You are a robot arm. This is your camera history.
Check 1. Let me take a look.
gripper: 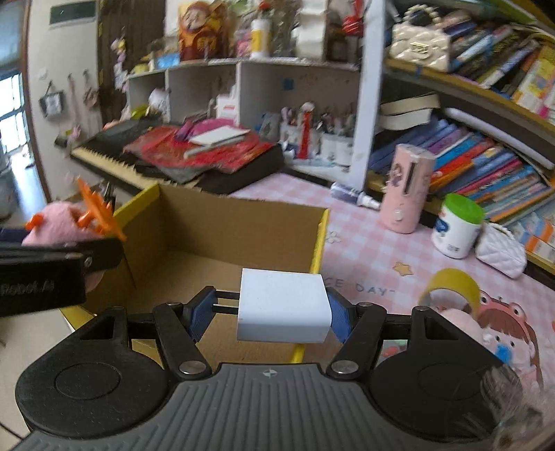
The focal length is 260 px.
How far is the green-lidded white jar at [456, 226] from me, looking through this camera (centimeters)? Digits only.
37.7
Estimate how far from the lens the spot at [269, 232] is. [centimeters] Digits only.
33.8
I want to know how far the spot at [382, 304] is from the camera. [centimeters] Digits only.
32.4
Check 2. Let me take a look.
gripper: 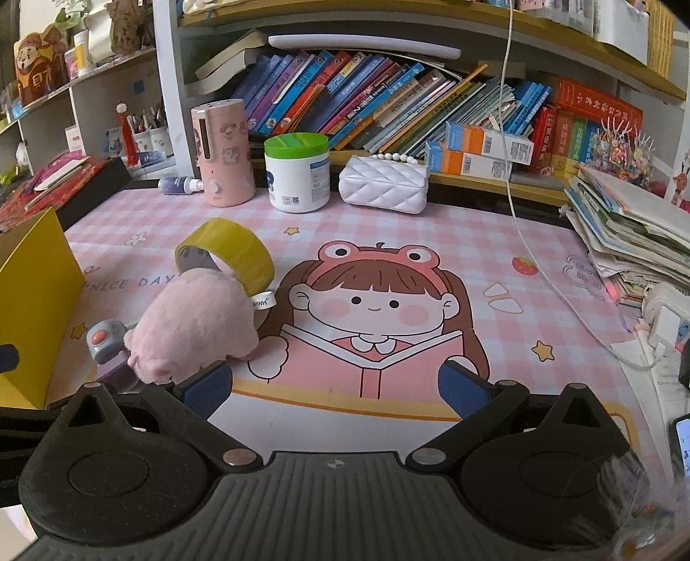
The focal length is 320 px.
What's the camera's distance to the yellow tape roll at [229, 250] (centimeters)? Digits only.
25.7
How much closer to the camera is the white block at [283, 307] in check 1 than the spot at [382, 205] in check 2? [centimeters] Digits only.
31.6
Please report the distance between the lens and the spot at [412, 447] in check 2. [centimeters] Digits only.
20.0
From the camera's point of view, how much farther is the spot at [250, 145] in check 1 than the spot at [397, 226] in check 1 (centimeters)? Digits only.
18.0
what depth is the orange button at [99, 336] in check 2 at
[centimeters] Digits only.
21.0
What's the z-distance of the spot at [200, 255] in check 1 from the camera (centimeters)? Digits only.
39.1
